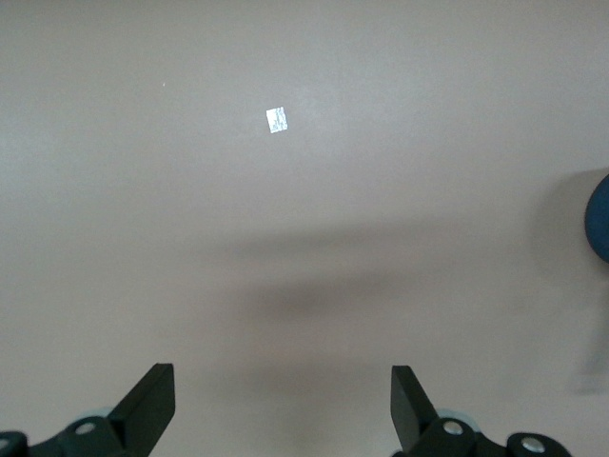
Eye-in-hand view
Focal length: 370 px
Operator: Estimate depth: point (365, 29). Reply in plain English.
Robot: Looks like 48.0 cm.
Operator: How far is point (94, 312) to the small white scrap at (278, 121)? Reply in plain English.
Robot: About 40.9 cm apart.
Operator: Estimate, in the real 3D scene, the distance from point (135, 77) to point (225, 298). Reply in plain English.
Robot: I get 33.7 cm.
